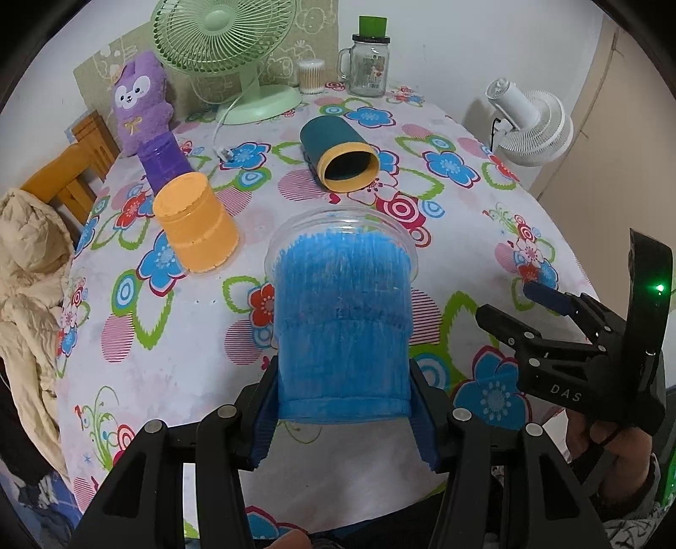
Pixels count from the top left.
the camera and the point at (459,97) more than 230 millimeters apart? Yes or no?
Yes.
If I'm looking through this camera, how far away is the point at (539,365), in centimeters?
Roughly 10.7 centimeters.
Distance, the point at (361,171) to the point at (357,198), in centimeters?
Roughly 4.0 centimeters.
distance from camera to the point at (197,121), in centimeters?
Roughly 39.3 centimeters.
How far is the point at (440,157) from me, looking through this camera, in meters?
Roughly 0.316 meters.
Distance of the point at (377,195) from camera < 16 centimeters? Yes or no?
No.
